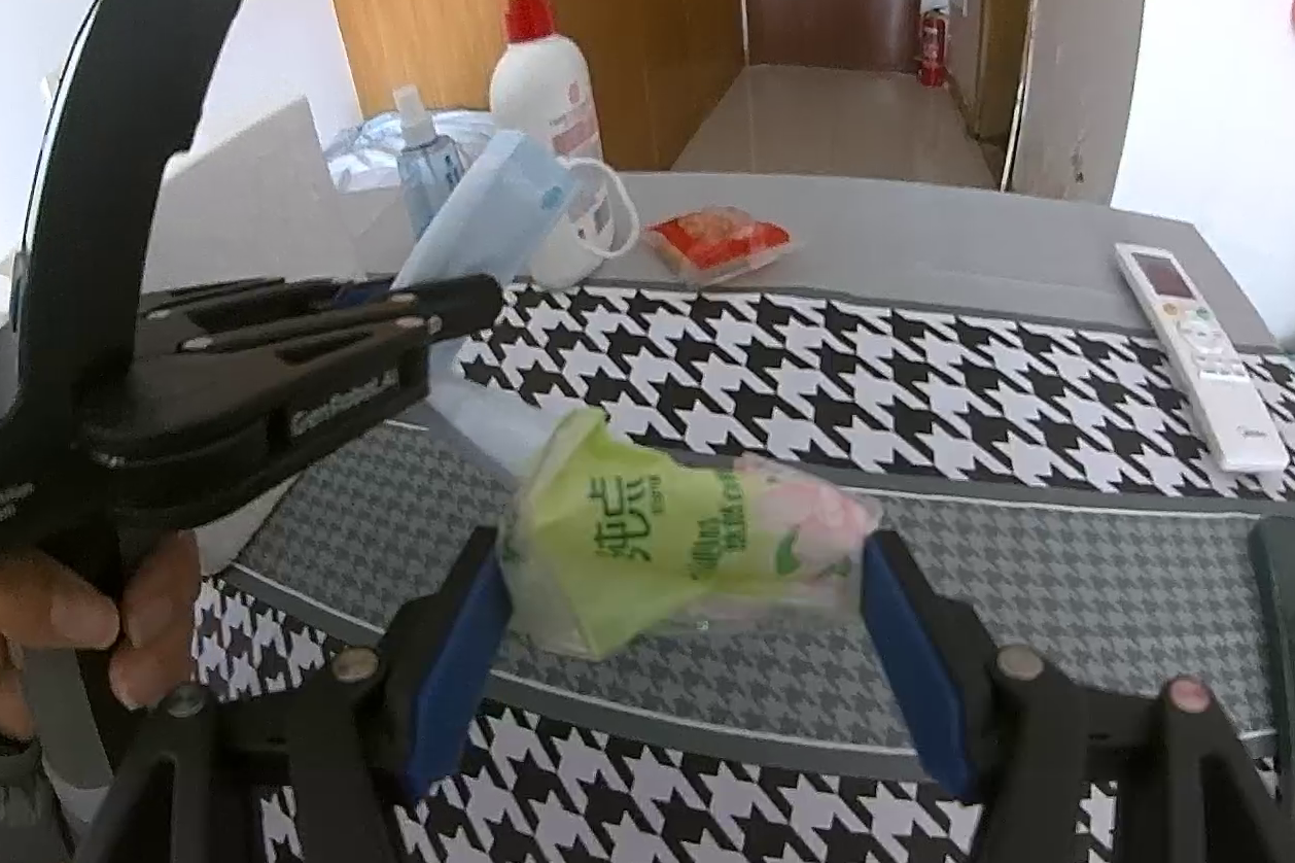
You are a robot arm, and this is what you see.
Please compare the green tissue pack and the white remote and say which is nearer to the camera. green tissue pack
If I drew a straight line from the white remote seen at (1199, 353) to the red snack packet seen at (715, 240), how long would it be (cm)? 27.9
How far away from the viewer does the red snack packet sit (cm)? 34.9
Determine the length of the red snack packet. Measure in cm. 7.6
